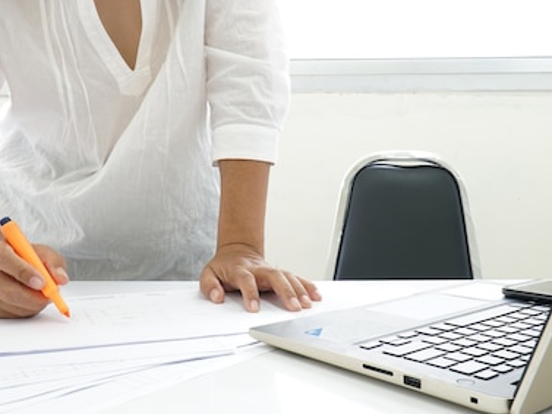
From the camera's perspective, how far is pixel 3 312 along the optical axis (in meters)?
0.68

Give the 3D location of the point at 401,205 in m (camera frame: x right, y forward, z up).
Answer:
(0.24, 1.33, 0.00)

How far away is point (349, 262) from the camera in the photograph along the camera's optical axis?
1316mm

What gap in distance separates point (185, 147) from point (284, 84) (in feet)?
0.58

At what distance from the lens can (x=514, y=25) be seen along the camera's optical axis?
6.82 ft

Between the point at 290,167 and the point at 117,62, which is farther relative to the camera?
the point at 290,167

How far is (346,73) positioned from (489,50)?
0.46 metres

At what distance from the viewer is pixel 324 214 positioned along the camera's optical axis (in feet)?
6.45

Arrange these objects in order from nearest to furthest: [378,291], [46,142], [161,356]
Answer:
[161,356]
[378,291]
[46,142]

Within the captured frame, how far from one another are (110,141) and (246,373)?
57 centimetres

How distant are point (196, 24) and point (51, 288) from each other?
0.50m

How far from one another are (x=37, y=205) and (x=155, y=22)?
1.07 ft

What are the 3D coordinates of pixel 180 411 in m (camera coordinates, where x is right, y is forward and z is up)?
(-0.06, 0.45, -0.13)

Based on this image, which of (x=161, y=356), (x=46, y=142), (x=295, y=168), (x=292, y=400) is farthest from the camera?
(x=295, y=168)

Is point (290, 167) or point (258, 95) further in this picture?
point (290, 167)

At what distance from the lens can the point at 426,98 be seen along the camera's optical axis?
76.2 inches

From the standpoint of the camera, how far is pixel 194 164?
1063 millimetres

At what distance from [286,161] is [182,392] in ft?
4.94

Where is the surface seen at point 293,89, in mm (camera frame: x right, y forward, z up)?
(50, 1974, 336)

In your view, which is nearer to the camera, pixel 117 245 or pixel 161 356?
pixel 161 356

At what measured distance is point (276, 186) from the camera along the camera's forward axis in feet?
6.46

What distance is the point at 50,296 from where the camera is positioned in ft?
2.15

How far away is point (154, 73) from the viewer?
3.28ft
